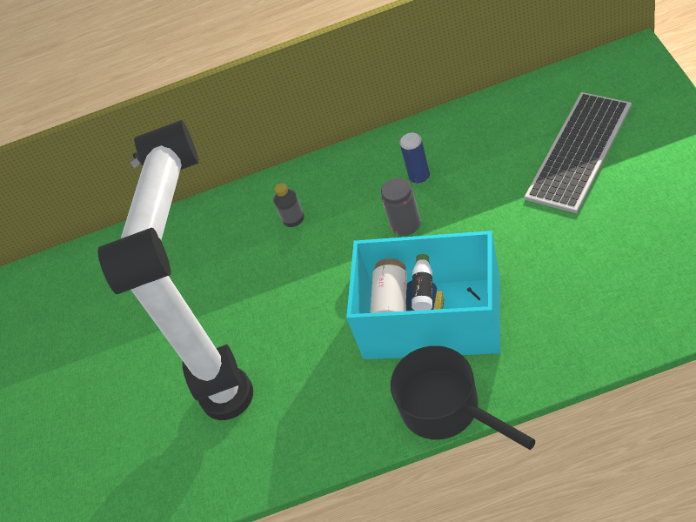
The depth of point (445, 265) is 2.23 m.
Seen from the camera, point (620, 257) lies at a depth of 2.22 m.
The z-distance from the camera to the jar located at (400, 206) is 2.30 m.
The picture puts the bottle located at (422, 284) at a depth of 2.12 m.
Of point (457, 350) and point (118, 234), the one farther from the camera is point (118, 234).
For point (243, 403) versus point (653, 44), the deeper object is point (653, 44).
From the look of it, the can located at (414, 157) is 2.40 m from the camera.
